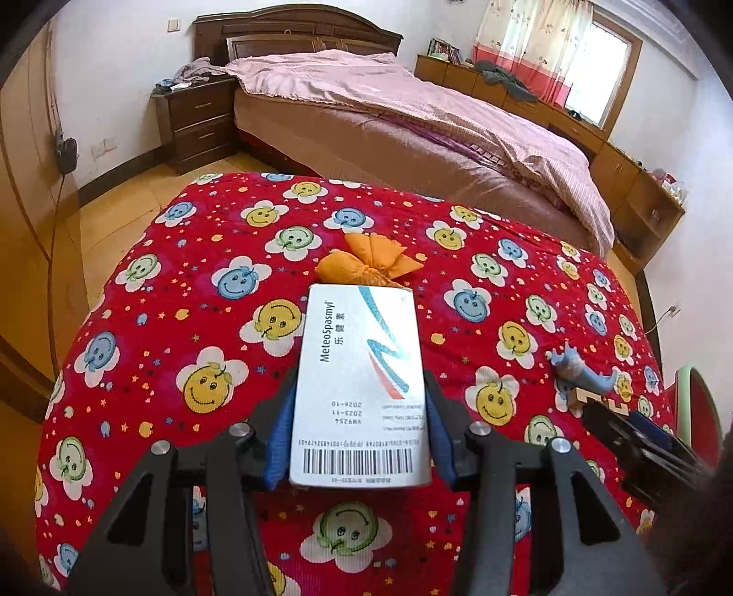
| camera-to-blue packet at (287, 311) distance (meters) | no blue packet in this image |
| white medicine box (x, y) | (360, 385) |
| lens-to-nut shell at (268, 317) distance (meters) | not in the image |
